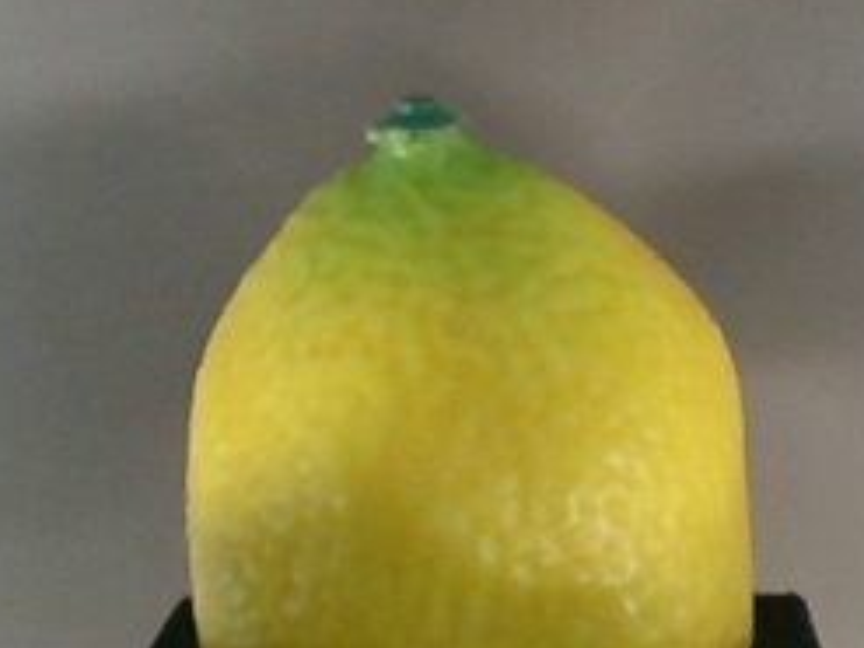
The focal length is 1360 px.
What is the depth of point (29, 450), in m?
0.260
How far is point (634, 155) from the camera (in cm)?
21.6
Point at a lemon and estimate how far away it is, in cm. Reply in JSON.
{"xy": [470, 530], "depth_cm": 11.8}
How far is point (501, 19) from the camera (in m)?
0.207
